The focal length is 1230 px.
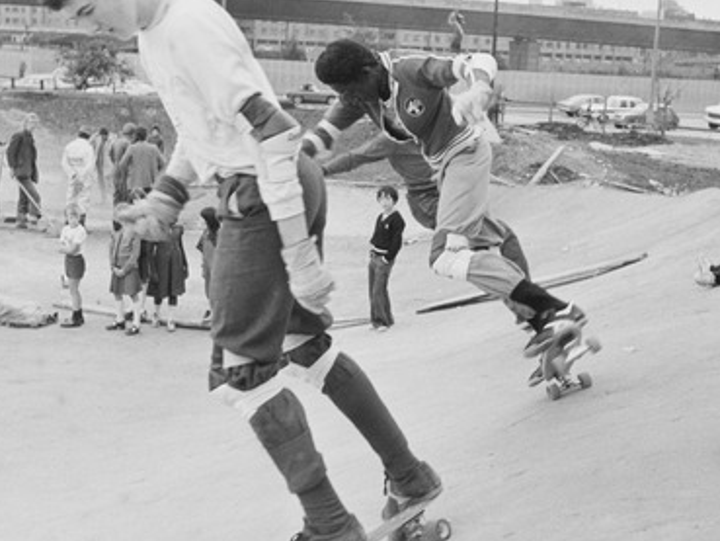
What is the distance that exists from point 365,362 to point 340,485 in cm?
515

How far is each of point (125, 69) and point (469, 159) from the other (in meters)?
46.4

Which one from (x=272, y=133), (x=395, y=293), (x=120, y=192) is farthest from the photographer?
(x=120, y=192)

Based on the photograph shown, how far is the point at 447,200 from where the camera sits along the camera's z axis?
6.54 m

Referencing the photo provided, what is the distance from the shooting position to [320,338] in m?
4.42

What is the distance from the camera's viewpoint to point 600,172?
2730cm

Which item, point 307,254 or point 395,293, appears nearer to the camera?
point 307,254

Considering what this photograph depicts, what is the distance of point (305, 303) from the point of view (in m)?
4.15

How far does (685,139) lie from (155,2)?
40.5m

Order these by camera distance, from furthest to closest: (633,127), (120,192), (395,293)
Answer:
(633,127), (120,192), (395,293)

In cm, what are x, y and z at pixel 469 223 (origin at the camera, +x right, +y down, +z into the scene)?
(58, -25, 652)

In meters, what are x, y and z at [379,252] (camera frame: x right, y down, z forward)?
(0.21, -0.19, 13.54)

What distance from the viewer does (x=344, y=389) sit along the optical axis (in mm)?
4441

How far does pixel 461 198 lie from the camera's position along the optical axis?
6.51 meters

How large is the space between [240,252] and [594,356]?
156 inches

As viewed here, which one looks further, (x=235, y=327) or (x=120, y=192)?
(x=120, y=192)

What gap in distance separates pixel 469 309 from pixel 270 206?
9481 millimetres

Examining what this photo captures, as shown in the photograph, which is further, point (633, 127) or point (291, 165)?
point (633, 127)

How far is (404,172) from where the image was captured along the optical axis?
24.4 feet

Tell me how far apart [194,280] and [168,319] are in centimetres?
424

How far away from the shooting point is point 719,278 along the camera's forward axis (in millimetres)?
9798

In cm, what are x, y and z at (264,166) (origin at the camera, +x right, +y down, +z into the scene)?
(-32, -34, 407)

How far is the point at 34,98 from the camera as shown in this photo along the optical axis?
45345 mm
